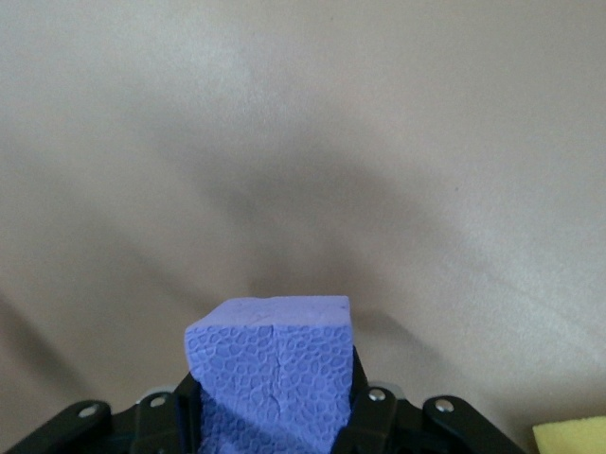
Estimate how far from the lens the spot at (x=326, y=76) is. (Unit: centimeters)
The spot at (x=326, y=76) sits about 20.9 cm away.
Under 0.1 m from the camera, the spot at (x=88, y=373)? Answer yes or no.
No.
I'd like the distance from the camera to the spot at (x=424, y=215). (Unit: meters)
Estimated at 0.197 m.
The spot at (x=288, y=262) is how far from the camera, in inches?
Maybe 8.5 in.
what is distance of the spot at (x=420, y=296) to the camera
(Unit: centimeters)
Looks like 19.8 cm.
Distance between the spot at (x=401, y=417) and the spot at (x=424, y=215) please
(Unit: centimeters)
About 11.6 cm.
